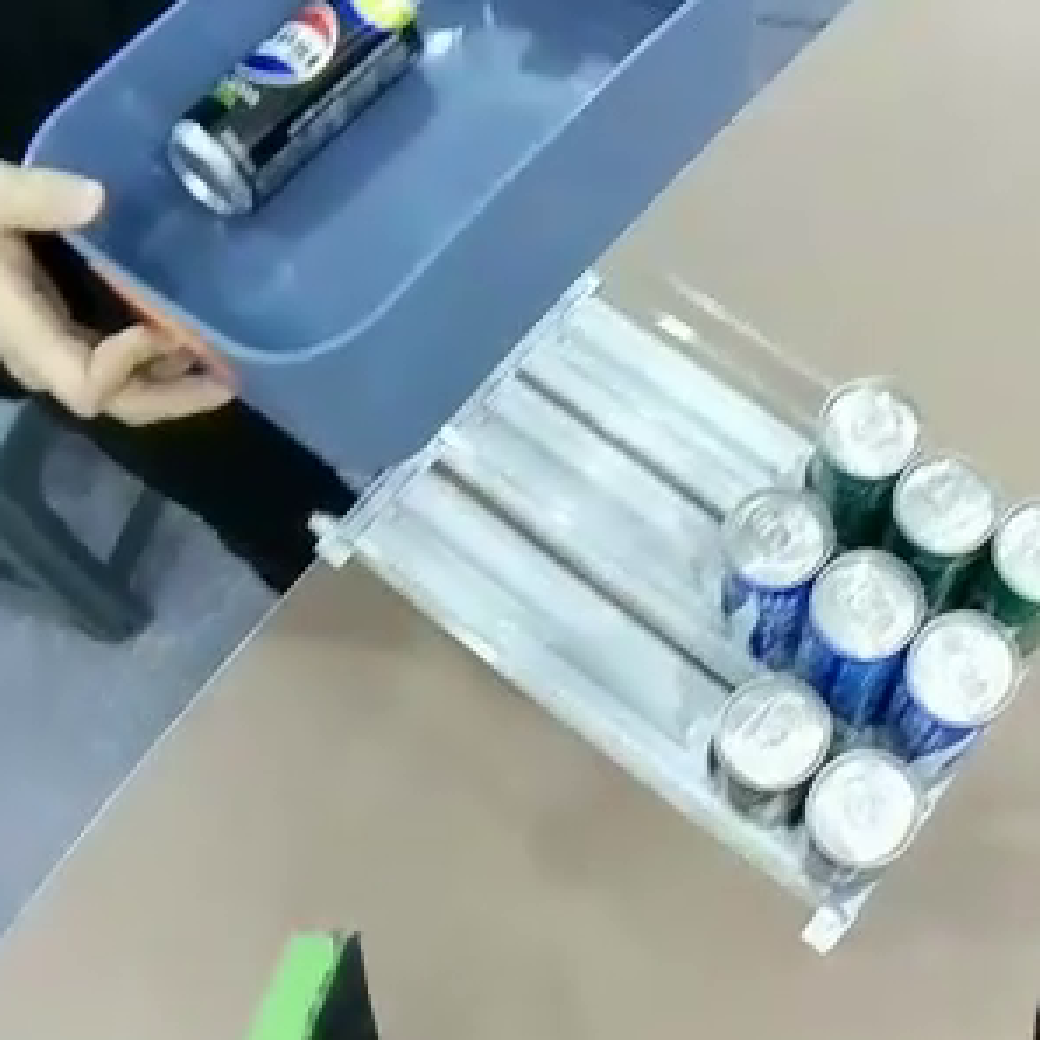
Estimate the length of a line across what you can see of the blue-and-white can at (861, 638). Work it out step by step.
True span ≈ 4.8 cm
Edge pixels: (805, 614), (902, 656)
Span in the image = √((902 − 805)² + (656 − 614)²) = 106 px
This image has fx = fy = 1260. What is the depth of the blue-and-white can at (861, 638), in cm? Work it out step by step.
Depth = focal length × true span / span in the image = 1260 × 4.8 / 106 = 57.1 cm
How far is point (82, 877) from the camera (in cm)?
66.9
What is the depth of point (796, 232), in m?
0.81
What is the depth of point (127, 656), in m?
1.65
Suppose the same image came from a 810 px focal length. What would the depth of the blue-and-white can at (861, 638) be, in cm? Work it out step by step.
Depth = focal length × true span / span in the image = 810 × 4.8 / 106 = 36.7 cm
